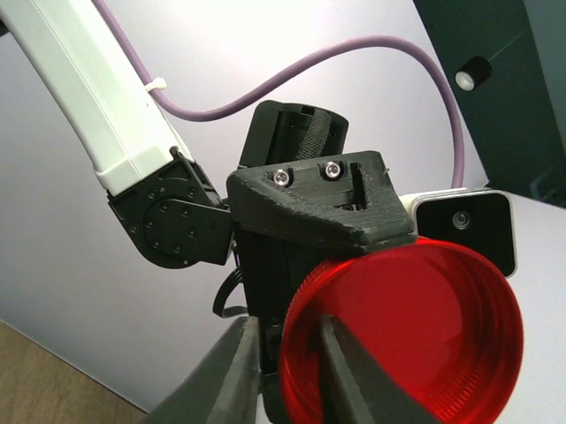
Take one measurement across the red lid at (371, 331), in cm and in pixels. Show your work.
Physical size: about 6.1 cm
Opposite edges: (283, 331), (522, 331)
Apparent size = 522 - 283 = 239 px
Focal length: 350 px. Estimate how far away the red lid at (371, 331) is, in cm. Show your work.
Depth = focal length * physical size / apparent size = 350 * 6.1 / 239 = 8.9 cm
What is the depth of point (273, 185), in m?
0.125
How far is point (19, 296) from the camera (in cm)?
61.9
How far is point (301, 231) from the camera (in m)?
0.104
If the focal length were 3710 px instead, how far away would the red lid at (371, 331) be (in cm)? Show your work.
Depth = focal length * physical size / apparent size = 3710 * 6.1 / 239 = 94.7 cm
